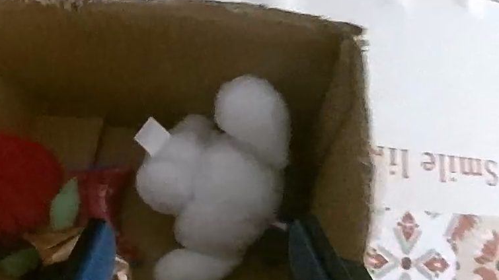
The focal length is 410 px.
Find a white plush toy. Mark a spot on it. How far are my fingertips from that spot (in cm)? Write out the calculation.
Where the fingertips would meet: at (203, 232), depth ≈ 12.9 cm
White plush toy: at (218, 182), depth ≈ 22.8 cm
Forward = object depth - fingertip depth = 22.8 - 12.9 = 9.9 cm
Right of the fingertips ≈ 0.9 cm
Down from the fingertips ≈ -0.1 cm
Distance = sqrt(forward^2 + right^2 + down^2) = sqrt(9.9^2 + 0.9^2 + (-0.1)^2) = 9.9 cm
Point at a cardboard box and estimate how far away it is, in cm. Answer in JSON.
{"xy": [71, 74], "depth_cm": 25.7}
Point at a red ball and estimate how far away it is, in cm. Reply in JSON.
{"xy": [8, 182], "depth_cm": 23.2}
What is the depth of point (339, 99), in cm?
19.0
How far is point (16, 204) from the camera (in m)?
0.228
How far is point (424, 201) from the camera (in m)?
0.283
